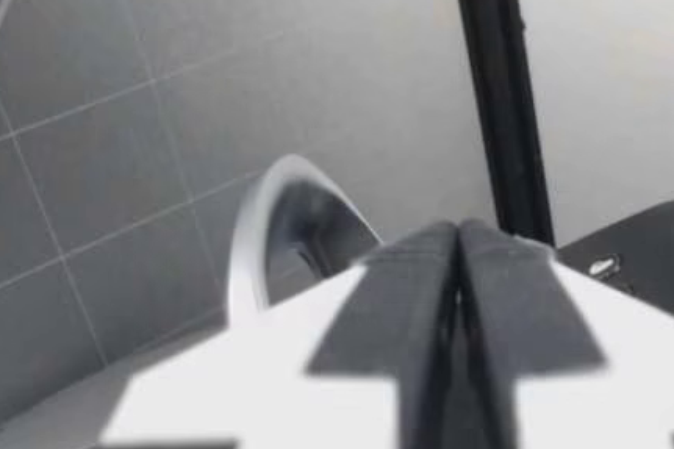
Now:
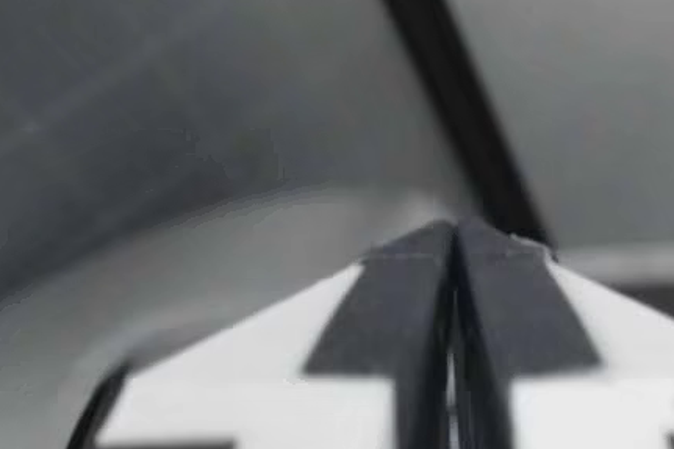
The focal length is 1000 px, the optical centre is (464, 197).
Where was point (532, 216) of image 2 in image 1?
hidden
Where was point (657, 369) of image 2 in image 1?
on the gripper
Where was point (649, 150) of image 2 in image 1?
hidden
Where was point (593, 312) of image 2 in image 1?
on the gripper
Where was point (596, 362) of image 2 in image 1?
on the gripper
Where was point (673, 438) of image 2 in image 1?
on the gripper
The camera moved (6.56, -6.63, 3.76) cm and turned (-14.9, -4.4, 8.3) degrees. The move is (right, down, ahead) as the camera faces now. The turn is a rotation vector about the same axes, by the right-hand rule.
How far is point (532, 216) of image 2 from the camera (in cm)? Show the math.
Same point in image 1: hidden, so can't triangulate
Estimated depth ≈ 48.2 cm
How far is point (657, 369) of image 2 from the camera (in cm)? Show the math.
Same point in image 1: it moves with the camera, so can't triangulate
Estimated depth ≈ 7.0 cm
